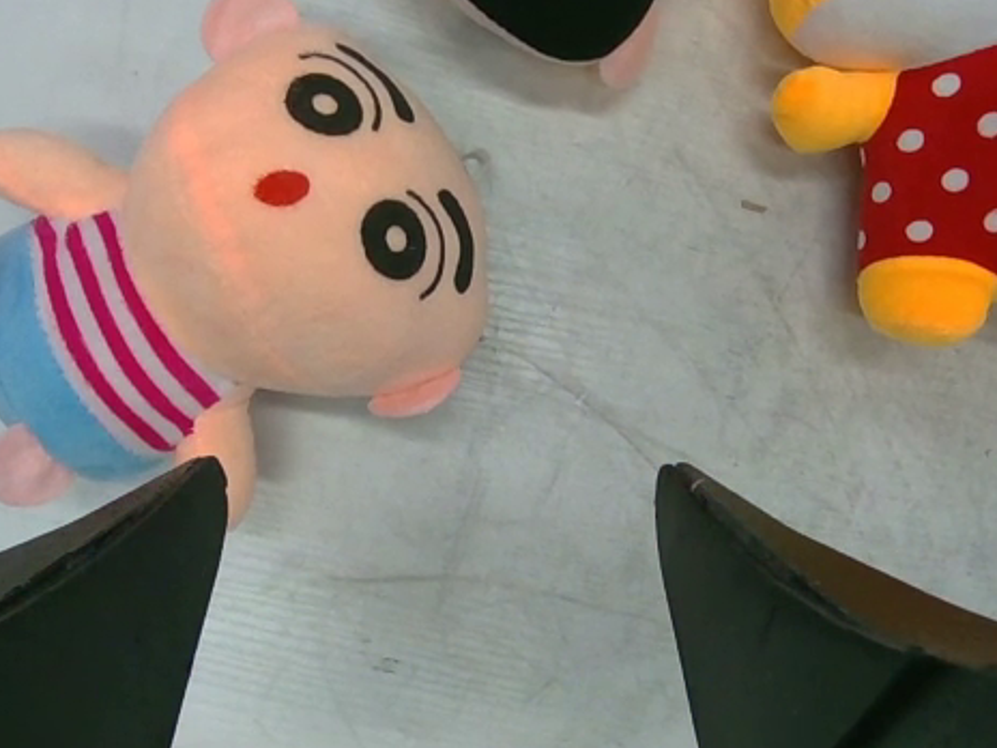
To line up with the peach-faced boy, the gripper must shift left.
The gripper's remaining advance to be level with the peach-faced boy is 3.7 inches.
